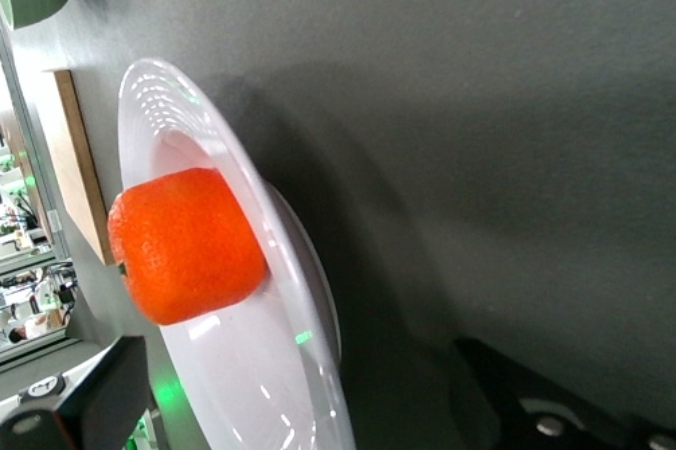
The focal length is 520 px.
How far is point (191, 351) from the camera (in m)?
0.291
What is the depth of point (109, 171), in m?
0.519
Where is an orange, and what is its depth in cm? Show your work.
Location: (187, 243)
Endpoints: (159, 178), (211, 310)
Size in pixels = √((211 - 159)² + (310 - 178)²) = 142 px
True size ≈ 5.7 cm
Depth = focal length · true size / size in pixels = 520 · 5.7 / 142 = 20.9 cm
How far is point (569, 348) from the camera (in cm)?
11.5
